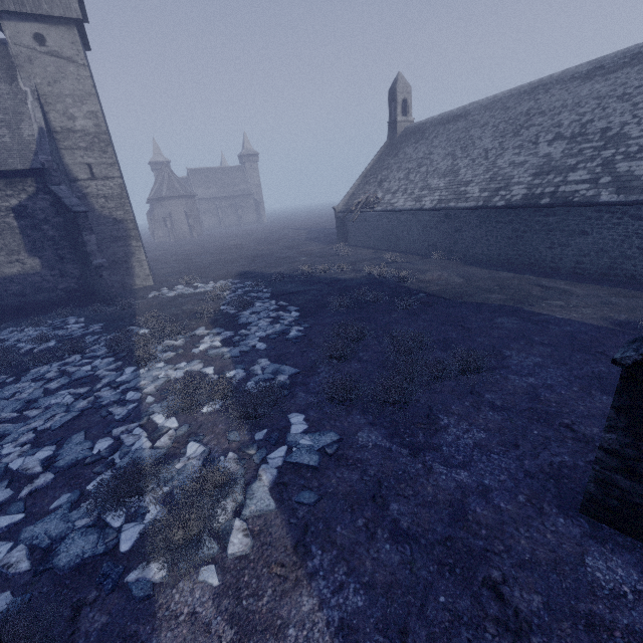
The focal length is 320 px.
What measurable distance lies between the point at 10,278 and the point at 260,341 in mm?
14948

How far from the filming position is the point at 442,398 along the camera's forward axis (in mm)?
6660

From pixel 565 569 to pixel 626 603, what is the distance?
50cm

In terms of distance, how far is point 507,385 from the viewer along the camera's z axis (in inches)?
269

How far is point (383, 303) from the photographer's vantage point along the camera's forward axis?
41.5 ft

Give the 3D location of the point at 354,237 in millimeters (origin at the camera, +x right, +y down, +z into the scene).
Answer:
(2831, -7274, 27875)

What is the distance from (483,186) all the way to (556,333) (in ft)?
37.0

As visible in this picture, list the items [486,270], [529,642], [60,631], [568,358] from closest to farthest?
[529,642]
[60,631]
[568,358]
[486,270]

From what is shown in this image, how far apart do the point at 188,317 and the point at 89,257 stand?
7342 millimetres

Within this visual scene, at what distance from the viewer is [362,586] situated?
363 cm

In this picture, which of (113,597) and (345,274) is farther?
(345,274)

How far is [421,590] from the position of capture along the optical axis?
3531 millimetres

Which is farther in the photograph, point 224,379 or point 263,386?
point 224,379

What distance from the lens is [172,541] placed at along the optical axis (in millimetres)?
4047

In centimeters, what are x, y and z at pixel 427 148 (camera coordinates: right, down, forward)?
(767, -1253, 2325)

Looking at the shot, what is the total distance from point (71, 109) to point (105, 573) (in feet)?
72.9

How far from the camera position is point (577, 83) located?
16328mm

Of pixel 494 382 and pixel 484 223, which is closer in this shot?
pixel 494 382

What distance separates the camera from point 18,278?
16234 millimetres

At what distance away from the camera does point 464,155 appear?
771 inches

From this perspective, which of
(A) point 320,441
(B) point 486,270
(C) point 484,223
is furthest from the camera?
(C) point 484,223

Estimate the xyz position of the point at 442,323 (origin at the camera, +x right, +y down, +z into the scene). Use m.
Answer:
(3.87, 0.05, 10.28)

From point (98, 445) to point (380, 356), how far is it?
6.57 metres
